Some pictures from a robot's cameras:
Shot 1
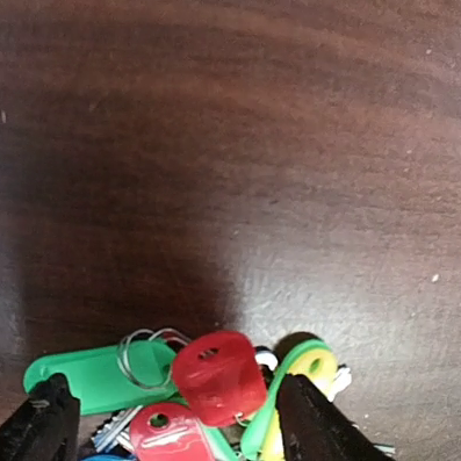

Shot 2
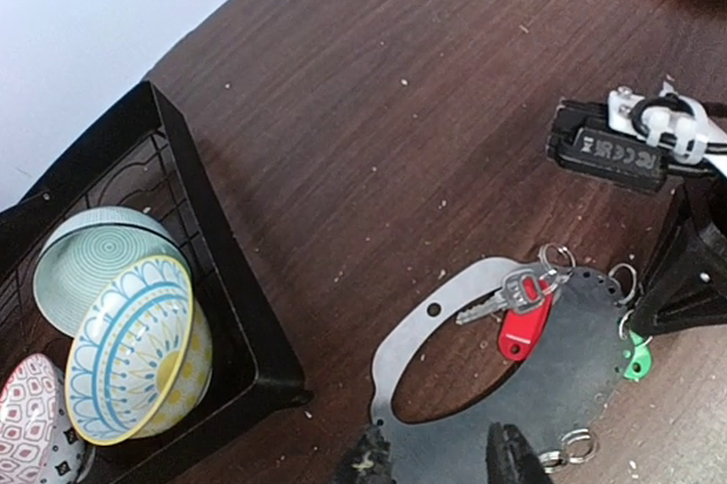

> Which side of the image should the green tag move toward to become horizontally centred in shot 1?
right
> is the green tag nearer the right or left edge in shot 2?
right
